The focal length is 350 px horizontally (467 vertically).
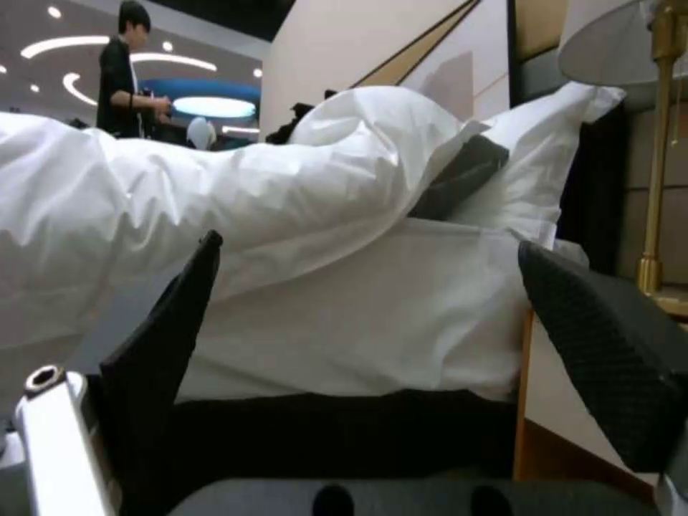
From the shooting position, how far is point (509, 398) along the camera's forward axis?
24.30 inches

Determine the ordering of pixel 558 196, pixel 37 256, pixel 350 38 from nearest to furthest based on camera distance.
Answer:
pixel 37 256
pixel 558 196
pixel 350 38

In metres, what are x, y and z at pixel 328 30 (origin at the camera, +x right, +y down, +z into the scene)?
(-0.088, -0.951, 1.921)

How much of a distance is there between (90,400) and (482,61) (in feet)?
3.369

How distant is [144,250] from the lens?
0.343 m

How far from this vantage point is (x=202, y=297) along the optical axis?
0.110m

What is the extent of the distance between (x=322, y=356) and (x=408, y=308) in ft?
0.477

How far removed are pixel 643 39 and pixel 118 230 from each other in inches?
29.27

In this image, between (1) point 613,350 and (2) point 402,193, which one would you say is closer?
(1) point 613,350

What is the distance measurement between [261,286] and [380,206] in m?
0.178

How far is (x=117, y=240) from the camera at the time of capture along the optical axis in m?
0.335

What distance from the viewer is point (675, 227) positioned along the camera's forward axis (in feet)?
2.108

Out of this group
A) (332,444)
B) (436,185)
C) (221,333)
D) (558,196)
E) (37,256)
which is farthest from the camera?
(558,196)

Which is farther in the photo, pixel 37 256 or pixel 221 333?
pixel 221 333

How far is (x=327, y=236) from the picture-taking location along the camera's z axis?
1.430 feet

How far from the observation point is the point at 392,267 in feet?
1.685

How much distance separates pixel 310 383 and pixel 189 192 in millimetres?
232

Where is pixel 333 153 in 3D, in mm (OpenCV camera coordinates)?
(-15, -107, 473)

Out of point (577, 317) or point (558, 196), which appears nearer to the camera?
point (577, 317)

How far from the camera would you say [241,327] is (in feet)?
1.356

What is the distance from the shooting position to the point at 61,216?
1.053 feet

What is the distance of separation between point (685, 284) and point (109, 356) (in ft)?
2.870

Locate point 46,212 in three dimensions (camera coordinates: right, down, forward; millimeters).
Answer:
(-275, -32, 317)
